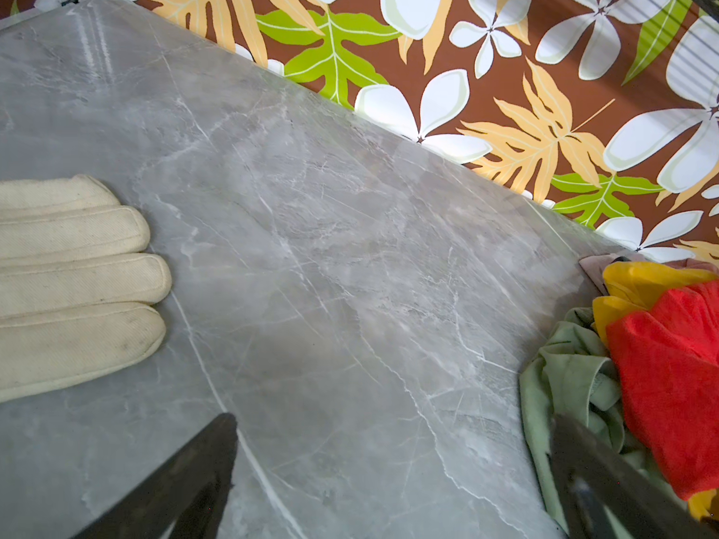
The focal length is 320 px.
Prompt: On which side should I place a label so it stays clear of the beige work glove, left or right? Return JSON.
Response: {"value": "right"}

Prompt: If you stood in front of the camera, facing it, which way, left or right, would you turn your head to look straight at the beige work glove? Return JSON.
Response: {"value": "right"}

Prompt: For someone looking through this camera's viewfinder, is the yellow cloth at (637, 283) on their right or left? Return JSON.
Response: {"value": "right"}

